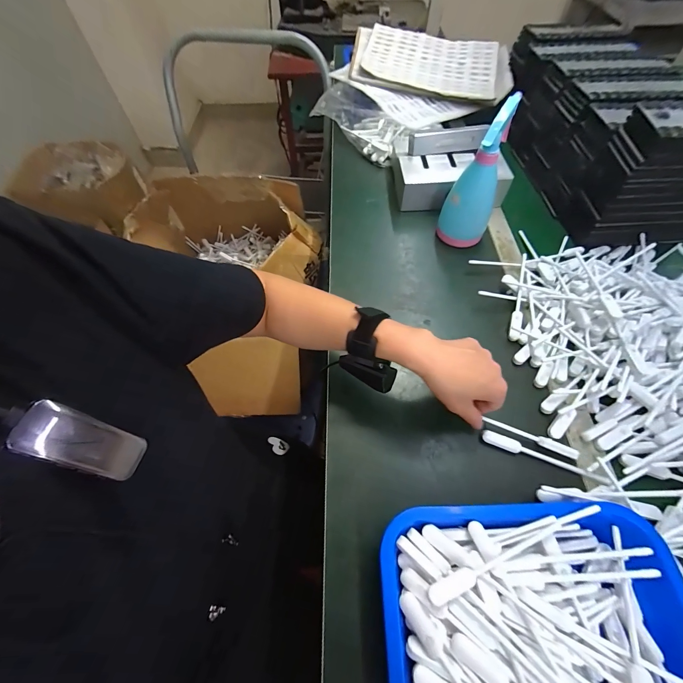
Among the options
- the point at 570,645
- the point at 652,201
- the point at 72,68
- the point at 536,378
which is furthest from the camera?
the point at 72,68

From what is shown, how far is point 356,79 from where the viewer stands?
67.8 cm

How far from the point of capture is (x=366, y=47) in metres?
0.75

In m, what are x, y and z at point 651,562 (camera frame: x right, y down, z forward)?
(0.283, 0.202, 0.276)

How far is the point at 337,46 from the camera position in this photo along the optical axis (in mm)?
994

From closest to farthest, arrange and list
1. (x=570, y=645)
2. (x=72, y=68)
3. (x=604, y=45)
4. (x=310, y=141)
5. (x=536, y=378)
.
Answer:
(x=570, y=645)
(x=536, y=378)
(x=604, y=45)
(x=310, y=141)
(x=72, y=68)

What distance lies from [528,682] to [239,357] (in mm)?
645

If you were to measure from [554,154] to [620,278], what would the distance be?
0.28 meters

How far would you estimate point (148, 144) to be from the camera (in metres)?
1.69

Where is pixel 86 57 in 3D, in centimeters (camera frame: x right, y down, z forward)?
(-124.6, -138.9, 147.6)

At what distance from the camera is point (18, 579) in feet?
0.48

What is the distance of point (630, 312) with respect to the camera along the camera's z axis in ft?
1.38

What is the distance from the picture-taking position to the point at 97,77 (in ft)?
5.00

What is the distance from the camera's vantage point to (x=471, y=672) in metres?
0.24

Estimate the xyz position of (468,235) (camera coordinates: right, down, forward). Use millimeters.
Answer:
(216, -181, 515)

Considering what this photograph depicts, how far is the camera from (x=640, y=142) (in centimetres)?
42.2

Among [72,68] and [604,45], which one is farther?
[72,68]

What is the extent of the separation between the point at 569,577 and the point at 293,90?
5.099 ft

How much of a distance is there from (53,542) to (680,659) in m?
0.47

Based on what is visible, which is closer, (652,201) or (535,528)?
(535,528)

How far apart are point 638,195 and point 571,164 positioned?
5.15 inches

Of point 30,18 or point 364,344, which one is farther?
point 30,18

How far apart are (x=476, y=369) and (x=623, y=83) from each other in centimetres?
60.6
